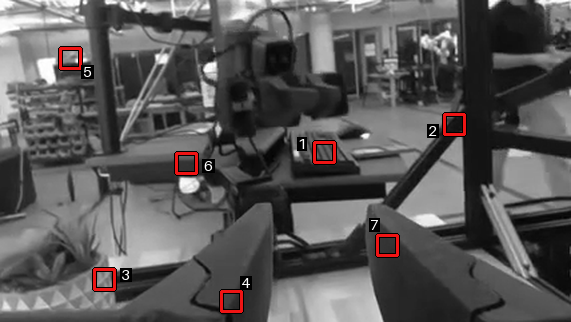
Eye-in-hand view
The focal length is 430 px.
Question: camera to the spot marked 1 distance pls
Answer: 110.7 cm

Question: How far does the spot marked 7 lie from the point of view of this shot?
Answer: 8.9 cm

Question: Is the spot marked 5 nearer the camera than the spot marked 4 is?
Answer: No

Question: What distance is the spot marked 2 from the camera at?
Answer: 66.7 cm

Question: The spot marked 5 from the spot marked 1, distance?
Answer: 460.2 cm

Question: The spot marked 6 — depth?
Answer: 102.1 cm

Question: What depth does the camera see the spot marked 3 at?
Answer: 50.6 cm

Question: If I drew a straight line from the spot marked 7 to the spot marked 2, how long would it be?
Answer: 63.0 cm

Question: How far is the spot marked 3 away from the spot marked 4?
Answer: 50.4 cm

